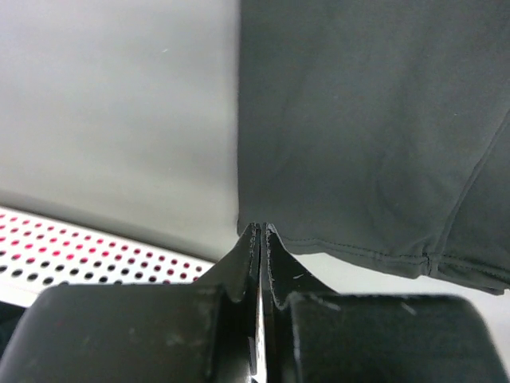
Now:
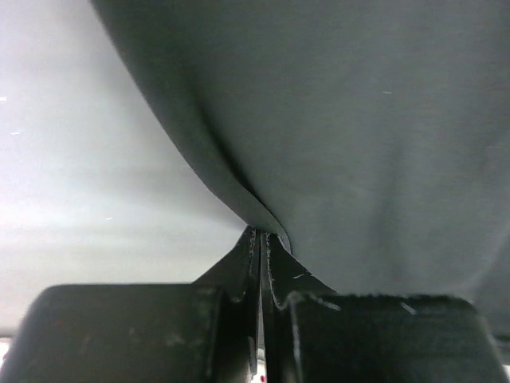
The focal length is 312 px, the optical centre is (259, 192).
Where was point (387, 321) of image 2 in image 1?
on the gripper
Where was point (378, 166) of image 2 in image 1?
[418, 34]
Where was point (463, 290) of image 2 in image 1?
[453, 203]
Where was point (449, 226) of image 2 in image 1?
[459, 119]
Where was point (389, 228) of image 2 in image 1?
[409, 112]
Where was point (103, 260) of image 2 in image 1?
[144, 107]
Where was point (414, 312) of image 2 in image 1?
on the gripper
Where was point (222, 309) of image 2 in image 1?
on the gripper
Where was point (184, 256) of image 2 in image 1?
[221, 114]
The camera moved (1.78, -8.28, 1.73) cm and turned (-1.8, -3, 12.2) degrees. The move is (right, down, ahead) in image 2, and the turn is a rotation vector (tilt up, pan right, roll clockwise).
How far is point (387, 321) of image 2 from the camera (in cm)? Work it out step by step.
Same point in image 1: it moves with the camera, so can't triangulate
Estimated depth ≈ 3.2 cm
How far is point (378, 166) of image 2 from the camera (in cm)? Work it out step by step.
Same point in image 1: (418, 34)
Lens distortion: small
With the camera's turn undone = (418, 34) rotated by (1.8, 3, -12.2) degrees = (402, -16)
Shift in y = -16 - 166 = -182 px
Pixels from centre = -16 - 192 = -208 px
Depth = (focal length × move down - pixels from centre × move ahead) / shift = (312 × (-8.28) - (-208) × 1.73) / (-182) = (-2583.36 - (-359.84)) / (-182) = -2223.52 / (-182) = 12.2 cm
